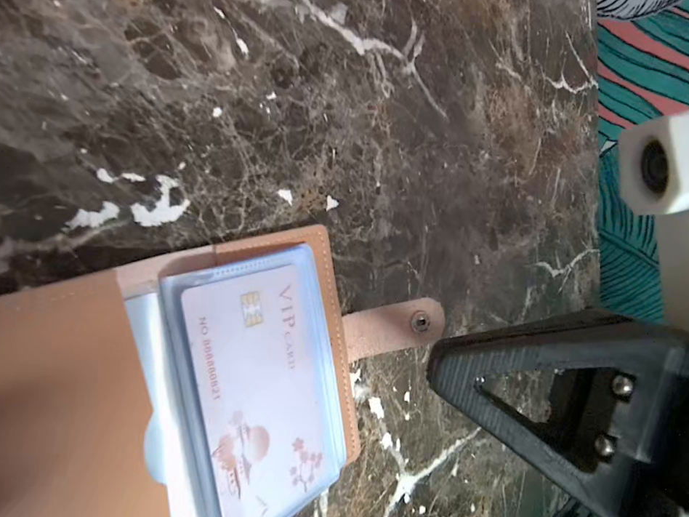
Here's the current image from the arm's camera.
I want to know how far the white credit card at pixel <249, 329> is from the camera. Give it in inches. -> 7.1
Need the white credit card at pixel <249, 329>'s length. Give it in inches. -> 3.5
